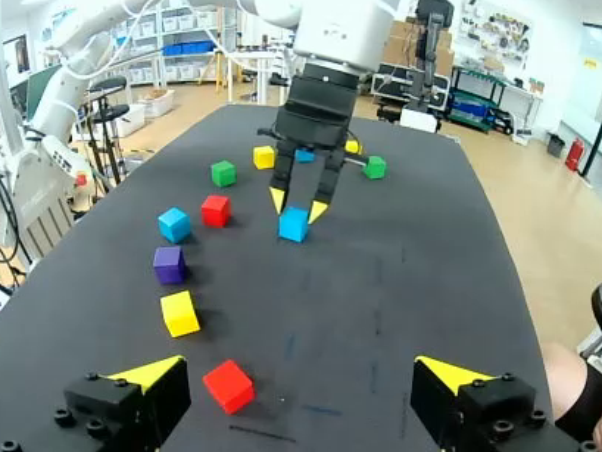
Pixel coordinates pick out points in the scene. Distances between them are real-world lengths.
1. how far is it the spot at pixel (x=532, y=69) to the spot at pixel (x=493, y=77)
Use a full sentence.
As the crow flies, the spot at pixel (x=532, y=69) to the spot at pixel (x=493, y=77) is 858 millimeters.
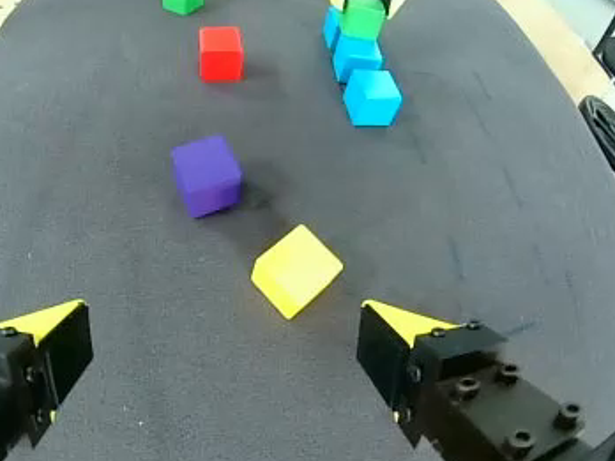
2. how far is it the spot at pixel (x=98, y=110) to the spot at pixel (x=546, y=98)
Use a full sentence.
As the crow flies, the spot at pixel (x=98, y=110) to the spot at pixel (x=546, y=98) is 459 millimeters.
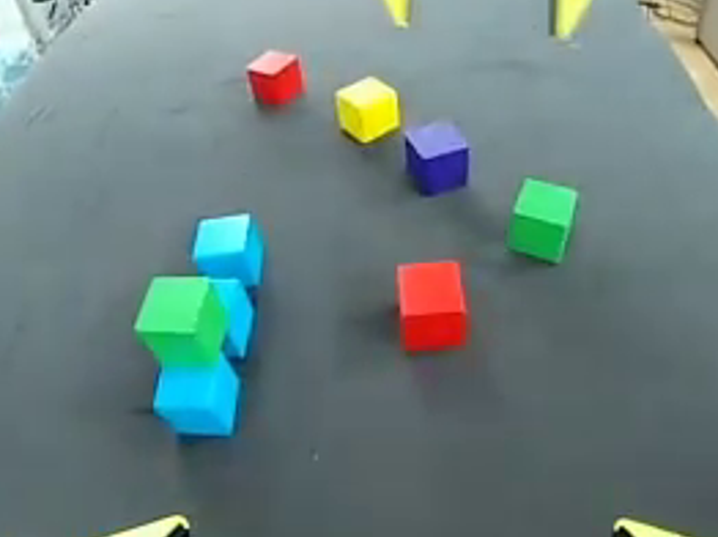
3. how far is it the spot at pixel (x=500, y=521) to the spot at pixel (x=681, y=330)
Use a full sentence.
As the crow flies, the spot at pixel (x=500, y=521) to the spot at pixel (x=681, y=330) is 143 millimeters.
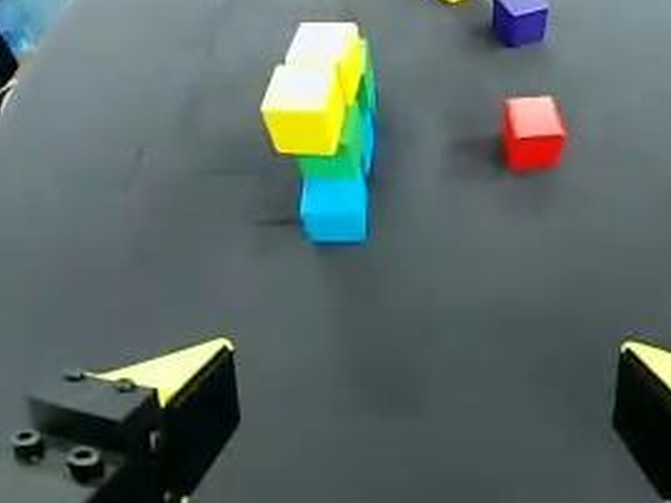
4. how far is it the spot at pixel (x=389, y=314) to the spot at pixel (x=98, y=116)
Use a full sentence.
As the crow flies, the spot at pixel (x=389, y=314) to the spot at pixel (x=98, y=116) is 278 millimeters.
